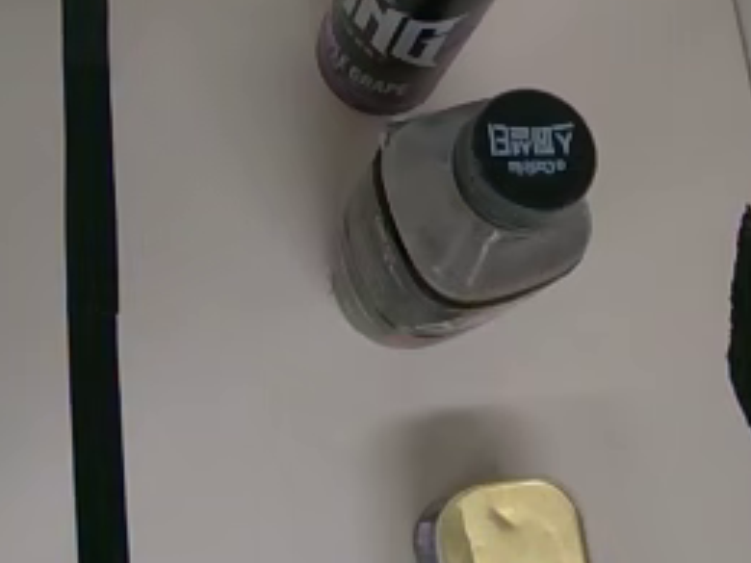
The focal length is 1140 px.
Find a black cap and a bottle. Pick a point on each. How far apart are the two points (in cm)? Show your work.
Black cap: pixel (530, 142), depth: about 33.0 cm
Bottle: pixel (466, 217), depth: about 34.2 cm
Offset across the image: about 2.9 cm
Depth offset = 34.2 - 33.0 = 1.2 cm
Distance = sqrt(offset across the image^2 + depth offset^2) = sqrt(2.9^2 + 1.2^2) = 3.1 cm
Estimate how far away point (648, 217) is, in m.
0.518
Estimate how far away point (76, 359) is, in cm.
43.7
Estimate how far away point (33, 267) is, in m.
0.443
